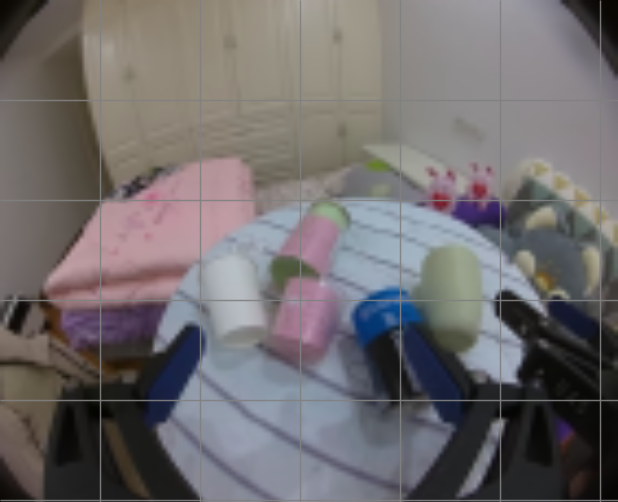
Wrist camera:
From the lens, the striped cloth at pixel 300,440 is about 160 millimeters away.
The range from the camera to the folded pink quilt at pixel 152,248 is 649 millimeters.
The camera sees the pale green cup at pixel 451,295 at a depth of 203 millimeters.
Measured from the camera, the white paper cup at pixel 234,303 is 221 millimeters away.
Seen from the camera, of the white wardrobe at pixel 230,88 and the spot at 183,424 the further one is the white wardrobe at pixel 230,88.
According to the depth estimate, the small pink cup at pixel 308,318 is 207 millimeters from the camera.
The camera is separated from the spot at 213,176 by 1085 millimeters.
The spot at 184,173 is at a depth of 1100 millimeters.
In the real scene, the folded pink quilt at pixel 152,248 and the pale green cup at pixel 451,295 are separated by 777 millimeters, point to point.
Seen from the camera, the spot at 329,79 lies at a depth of 1495 millimeters.
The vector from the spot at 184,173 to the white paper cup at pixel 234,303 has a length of 1151 millimeters.
